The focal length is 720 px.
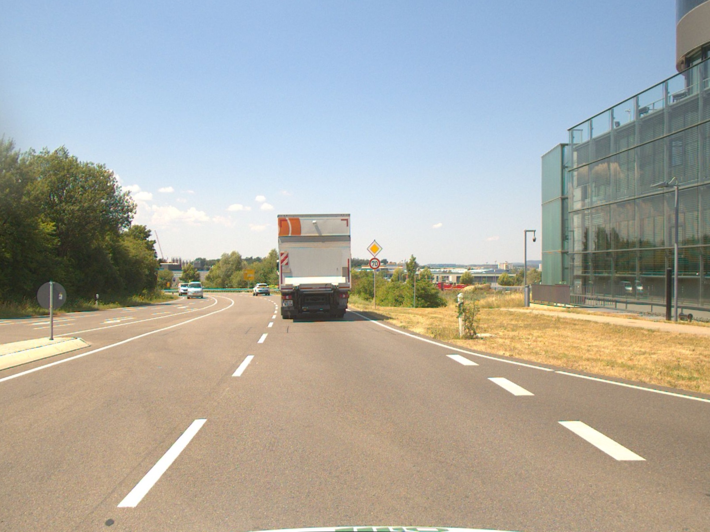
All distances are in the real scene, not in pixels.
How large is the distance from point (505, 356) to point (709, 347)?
4454 millimetres

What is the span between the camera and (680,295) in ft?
97.1

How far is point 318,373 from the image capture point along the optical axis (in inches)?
425

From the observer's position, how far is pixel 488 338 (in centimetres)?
1626

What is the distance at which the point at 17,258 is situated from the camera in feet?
158

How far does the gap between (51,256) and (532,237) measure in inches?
1404

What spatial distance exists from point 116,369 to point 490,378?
5.81 metres

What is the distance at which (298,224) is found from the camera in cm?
2452

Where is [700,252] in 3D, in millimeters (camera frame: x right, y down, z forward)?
(12879, -469, 26703)

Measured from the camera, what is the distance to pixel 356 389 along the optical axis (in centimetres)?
914

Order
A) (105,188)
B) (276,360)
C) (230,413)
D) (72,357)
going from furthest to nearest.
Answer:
(105,188), (72,357), (276,360), (230,413)

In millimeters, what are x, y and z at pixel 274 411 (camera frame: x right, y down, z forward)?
(-876, 1508, 7792)

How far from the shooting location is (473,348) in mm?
14322

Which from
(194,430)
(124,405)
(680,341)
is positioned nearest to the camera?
(194,430)

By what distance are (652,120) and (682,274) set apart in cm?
729

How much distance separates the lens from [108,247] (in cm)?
6396

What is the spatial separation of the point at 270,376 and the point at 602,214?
30.3m

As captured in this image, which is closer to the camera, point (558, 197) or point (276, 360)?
point (276, 360)

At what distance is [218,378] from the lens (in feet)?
33.3

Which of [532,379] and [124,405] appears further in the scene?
[532,379]

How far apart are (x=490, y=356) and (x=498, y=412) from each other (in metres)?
5.20

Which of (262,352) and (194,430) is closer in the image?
(194,430)

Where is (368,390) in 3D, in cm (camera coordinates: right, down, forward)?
(17, 151, 913)
